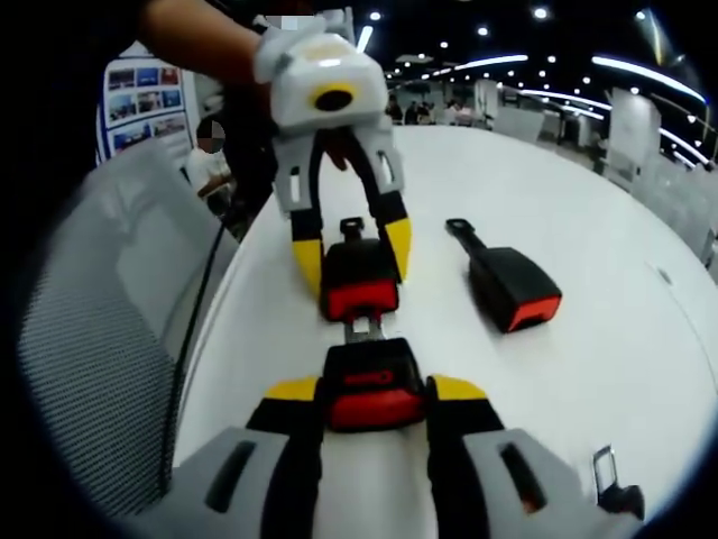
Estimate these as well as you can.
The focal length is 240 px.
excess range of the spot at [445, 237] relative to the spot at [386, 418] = 14.1 cm
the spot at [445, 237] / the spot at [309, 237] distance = 14.4 cm
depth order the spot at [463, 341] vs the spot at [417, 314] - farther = the spot at [417, 314]
